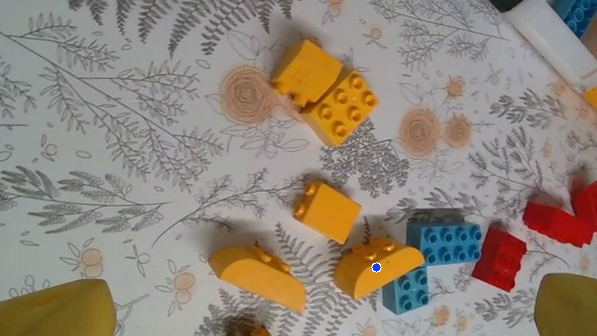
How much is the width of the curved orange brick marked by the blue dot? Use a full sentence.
In reality, the curved orange brick marked by the blue dot is 3.2 cm wide.
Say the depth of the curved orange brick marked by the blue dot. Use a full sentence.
The curved orange brick marked by the blue dot is at a depth of 30.2 cm.
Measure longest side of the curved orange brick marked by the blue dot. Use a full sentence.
The true length of the curved orange brick marked by the blue dot, not its pixel size, is 6.0 cm.
